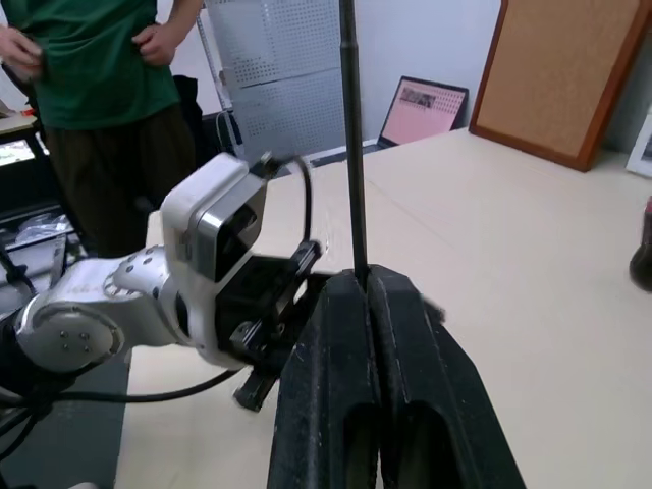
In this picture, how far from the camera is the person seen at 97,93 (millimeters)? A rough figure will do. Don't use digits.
Nine hundred thirty-five millimetres
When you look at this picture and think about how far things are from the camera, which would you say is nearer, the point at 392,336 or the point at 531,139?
The point at 392,336
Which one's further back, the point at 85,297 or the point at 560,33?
The point at 560,33
